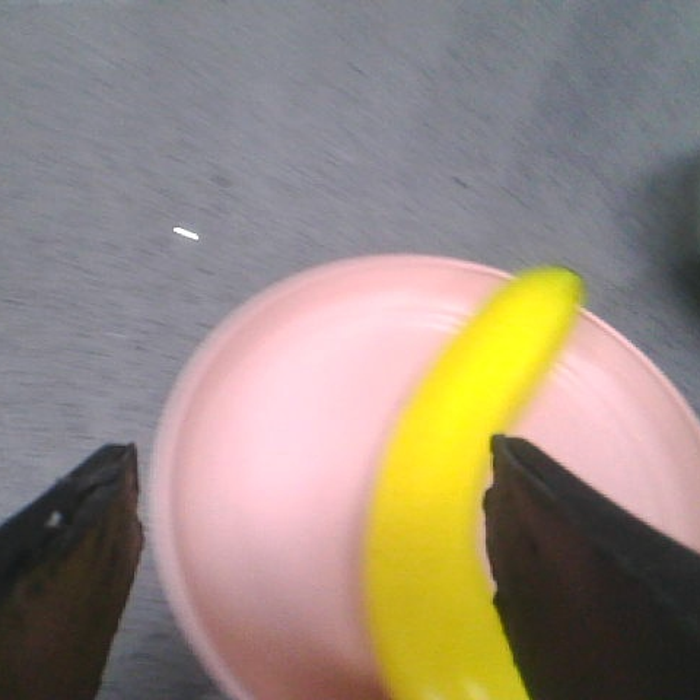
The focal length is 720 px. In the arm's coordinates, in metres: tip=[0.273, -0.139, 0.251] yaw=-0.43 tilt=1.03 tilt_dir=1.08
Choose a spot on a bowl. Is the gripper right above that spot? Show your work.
Bowl: at (280, 411)
Spot straight below the gripper: (249, 683)
Error right in the image ≈ 0.005 m
Error up in the image ≈ 0.096 m
Image right, in the arm's axes = (cos(yaw), sin(yaw)) = (cos(-0.43), sin(-0.43)) = (0.909, -0.417)
Image up, in the arm's axes = (-sin(yaw), cos(yaw)) = (0.417, 0.909)
Move = error right × image right + error up × image up = 0.005 × (0.909, -0.417) + 0.096 × (0.417, 0.909) = (0.045, 0.085) m
New position = tip + move = (0.273, -0.139) + (0.045, 0.085) = (0.318, -0.054) m
Length of the move = √(0.045² + 0.085²) = 0.096 m
Lined up (within 0.02 m)? 0.096 ≥ 0.02, so no
